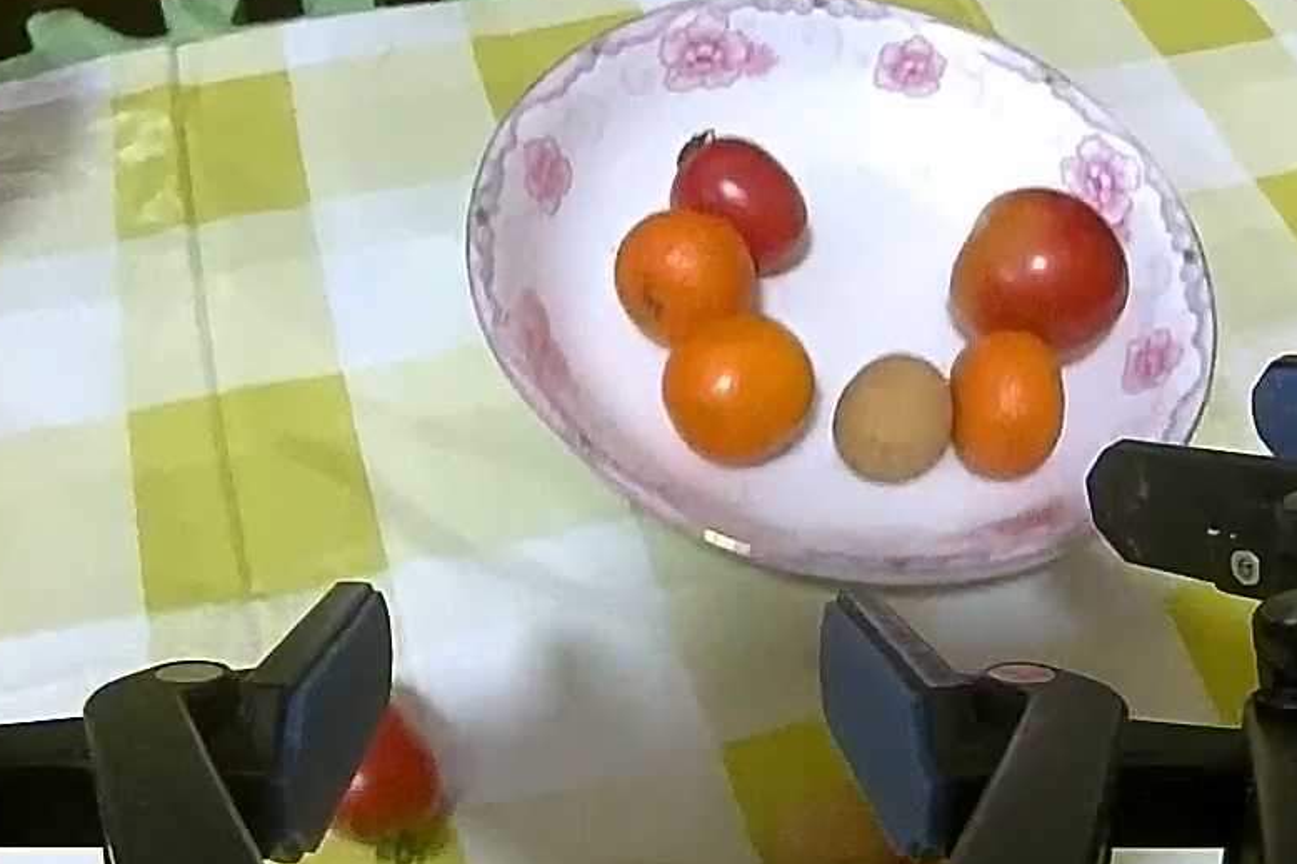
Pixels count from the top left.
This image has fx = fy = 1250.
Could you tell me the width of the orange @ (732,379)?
I'd say 32 millimeters.
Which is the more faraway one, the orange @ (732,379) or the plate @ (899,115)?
I think the plate.
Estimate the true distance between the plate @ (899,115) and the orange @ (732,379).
Just about 125 millimeters.
